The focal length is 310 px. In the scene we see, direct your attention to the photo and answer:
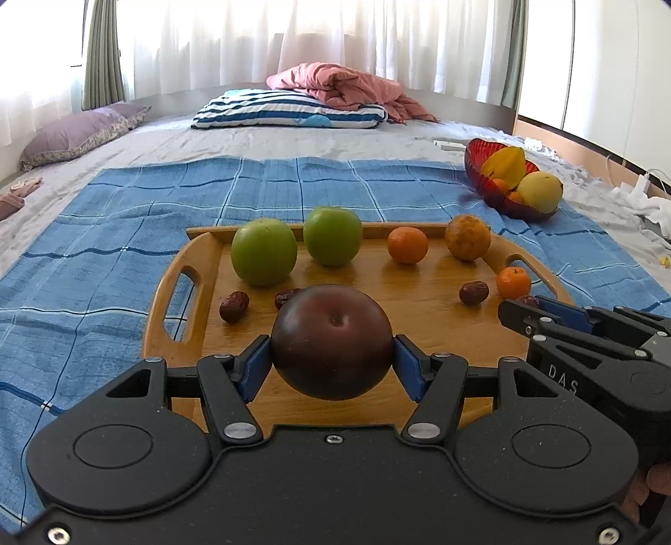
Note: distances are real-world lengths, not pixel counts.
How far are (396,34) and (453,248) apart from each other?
152.1 cm

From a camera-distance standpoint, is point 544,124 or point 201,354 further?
point 544,124

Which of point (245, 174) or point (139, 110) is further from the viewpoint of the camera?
point (139, 110)

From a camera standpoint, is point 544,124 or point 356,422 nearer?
point 356,422

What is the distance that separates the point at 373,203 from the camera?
0.460 meters

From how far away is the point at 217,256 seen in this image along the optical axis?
30.6 cm

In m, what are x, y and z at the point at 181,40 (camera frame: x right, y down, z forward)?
(-0.777, -1.144, 1.146)

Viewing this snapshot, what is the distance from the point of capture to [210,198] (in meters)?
0.425

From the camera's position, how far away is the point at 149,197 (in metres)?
0.414

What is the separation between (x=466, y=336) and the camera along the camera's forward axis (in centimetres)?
24.1

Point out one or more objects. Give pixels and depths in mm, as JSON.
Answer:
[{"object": "glossy dark-red apple", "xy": [331, 341], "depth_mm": 129}]

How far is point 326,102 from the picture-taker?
99.6 centimetres

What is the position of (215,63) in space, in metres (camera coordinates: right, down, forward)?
(-0.598, -1.008, 1.256)

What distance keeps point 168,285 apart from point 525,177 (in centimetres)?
56.7

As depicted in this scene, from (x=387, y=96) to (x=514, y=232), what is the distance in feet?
3.413

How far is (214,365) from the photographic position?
0.093 meters

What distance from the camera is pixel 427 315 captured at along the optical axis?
0.852 ft

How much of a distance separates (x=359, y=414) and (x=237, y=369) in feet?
0.362
